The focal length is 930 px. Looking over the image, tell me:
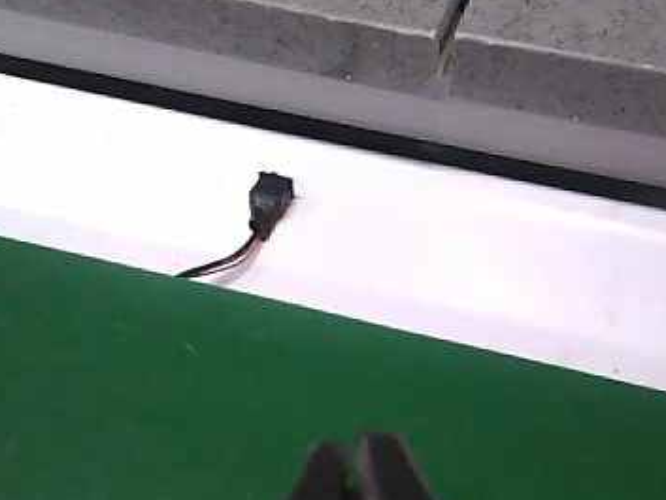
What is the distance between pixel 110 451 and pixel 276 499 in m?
0.065

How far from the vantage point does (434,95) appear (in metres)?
0.520

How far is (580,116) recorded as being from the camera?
0.485 meters

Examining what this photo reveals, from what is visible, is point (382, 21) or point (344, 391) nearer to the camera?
point (344, 391)

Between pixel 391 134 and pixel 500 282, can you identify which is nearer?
pixel 500 282

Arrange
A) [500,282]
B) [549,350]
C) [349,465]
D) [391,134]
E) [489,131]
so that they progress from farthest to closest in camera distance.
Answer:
[391,134] > [489,131] > [500,282] > [549,350] > [349,465]

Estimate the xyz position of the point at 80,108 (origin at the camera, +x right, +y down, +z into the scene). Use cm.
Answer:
(-15.8, -8.8, 58.5)

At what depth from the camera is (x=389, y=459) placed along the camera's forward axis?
0.105 meters

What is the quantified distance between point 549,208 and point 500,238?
1.51 inches

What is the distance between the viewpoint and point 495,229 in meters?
0.514

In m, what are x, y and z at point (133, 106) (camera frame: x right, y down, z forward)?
(-0.125, -0.090, 0.587)

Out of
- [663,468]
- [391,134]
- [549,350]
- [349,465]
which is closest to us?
[349,465]

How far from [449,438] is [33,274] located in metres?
0.191

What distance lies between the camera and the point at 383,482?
3.85 inches

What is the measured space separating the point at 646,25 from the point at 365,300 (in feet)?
0.664

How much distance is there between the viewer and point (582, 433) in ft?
1.137

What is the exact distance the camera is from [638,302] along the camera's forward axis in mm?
476

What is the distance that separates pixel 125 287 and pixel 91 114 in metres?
0.220

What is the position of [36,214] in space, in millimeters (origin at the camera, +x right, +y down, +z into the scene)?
(-166, -20, 524)

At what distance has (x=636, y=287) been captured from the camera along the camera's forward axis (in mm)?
483

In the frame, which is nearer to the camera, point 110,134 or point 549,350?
point 549,350

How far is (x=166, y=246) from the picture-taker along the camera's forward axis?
0.507 meters

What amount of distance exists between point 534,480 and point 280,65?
284 millimetres
